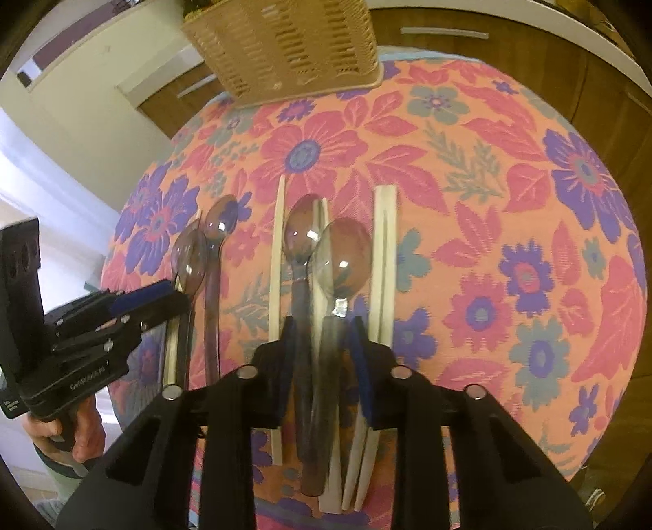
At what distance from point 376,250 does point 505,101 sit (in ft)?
0.694

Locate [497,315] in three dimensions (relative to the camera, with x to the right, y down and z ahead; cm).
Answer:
(9.3, 2.7, 11.0)

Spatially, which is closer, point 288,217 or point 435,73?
point 288,217

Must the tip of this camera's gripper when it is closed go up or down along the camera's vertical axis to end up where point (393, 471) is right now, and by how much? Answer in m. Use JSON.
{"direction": "down", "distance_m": 0.074}

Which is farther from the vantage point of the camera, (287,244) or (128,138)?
(128,138)

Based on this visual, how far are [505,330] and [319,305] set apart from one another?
106mm

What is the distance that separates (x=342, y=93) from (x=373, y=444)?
29.2cm

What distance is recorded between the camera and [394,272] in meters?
0.134

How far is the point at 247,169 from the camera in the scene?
0.675 ft

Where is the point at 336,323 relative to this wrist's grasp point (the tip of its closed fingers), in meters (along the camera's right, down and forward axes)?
(0.005, -0.005, 0.005)

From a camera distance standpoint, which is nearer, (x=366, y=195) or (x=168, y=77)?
(x=366, y=195)

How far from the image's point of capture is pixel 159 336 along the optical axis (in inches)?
6.76

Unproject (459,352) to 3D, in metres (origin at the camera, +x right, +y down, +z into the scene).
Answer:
(0.069, 0.045, 0.111)

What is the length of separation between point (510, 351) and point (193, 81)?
636 mm

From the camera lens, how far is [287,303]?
0.148 m

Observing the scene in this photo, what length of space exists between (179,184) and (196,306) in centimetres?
15.5

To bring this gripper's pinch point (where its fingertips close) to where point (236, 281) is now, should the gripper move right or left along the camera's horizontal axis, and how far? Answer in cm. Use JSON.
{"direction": "left", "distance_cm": 6.2}

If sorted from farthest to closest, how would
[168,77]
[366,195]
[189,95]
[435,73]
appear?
[189,95], [168,77], [435,73], [366,195]

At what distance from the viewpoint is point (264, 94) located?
0.235 meters

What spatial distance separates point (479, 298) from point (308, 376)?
10.3 centimetres

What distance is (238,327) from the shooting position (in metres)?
0.152

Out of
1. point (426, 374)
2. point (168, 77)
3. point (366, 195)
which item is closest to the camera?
point (426, 374)

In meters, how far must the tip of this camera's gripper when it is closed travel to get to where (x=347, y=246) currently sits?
0.053

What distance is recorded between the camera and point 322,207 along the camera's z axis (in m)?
0.163

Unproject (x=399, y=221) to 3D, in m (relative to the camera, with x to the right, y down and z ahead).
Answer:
(0.045, -0.027, 0.147)

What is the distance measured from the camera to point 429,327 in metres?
0.120

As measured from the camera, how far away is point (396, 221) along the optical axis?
0.145 m
